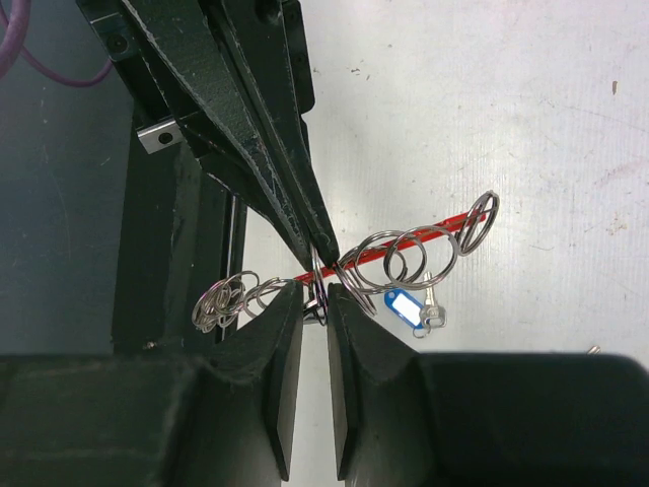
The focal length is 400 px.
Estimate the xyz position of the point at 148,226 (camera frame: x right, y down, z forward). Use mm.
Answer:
(-200, -18, 458)

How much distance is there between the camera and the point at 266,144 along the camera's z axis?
12.8 centimetres

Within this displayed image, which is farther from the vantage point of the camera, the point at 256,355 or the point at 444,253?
the point at 444,253

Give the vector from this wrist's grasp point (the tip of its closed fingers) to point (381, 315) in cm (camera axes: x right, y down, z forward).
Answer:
(6.0, 5.2, 23.8)

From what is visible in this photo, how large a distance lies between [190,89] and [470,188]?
0.314 m

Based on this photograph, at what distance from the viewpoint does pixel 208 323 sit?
168 millimetres

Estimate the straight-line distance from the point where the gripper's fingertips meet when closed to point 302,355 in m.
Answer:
0.272

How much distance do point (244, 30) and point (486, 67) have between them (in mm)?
336

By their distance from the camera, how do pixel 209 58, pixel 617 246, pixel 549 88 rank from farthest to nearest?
pixel 549 88 → pixel 617 246 → pixel 209 58

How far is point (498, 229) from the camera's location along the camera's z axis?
1.205 feet

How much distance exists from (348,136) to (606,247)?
25.7 centimetres

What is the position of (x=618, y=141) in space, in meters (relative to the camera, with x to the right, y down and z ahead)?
(0.261, -0.089, 0.349)

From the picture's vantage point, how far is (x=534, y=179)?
363 millimetres

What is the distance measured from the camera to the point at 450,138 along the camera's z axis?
385 millimetres

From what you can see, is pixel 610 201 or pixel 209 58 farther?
pixel 610 201

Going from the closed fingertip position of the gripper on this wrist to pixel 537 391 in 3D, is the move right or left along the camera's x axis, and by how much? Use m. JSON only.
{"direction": "right", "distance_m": 0.020}

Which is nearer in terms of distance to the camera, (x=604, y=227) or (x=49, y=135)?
(x=604, y=227)

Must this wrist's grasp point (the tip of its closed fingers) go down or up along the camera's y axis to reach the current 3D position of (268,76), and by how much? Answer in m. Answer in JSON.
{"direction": "up", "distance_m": 0.070}

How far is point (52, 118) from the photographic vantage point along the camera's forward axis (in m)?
0.509

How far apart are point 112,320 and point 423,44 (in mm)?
455

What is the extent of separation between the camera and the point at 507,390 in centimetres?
3.2

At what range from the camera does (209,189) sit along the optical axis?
44.4cm

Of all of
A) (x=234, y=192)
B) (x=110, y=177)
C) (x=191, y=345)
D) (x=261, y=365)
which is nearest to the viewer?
(x=261, y=365)

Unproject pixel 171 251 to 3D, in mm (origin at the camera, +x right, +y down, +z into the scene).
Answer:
(-169, 10, 448)

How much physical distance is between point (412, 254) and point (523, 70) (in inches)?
7.96

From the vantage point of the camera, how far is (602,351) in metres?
0.338

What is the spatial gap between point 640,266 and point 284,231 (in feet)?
1.142
